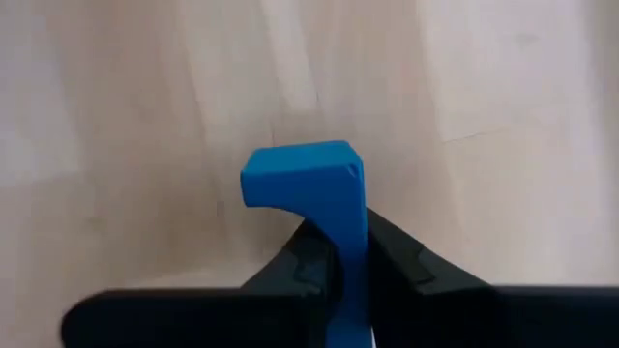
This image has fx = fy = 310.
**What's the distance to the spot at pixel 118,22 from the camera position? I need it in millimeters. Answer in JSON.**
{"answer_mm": 122}

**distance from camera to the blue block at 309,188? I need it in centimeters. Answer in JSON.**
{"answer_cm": 7.8}

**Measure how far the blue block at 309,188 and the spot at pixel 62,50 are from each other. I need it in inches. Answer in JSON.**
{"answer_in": 4.7}

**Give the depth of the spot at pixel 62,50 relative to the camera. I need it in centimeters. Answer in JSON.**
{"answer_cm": 12.2}

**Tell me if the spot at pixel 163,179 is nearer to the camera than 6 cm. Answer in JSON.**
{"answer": false}

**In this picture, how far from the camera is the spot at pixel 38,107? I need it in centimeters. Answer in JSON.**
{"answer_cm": 12.3}

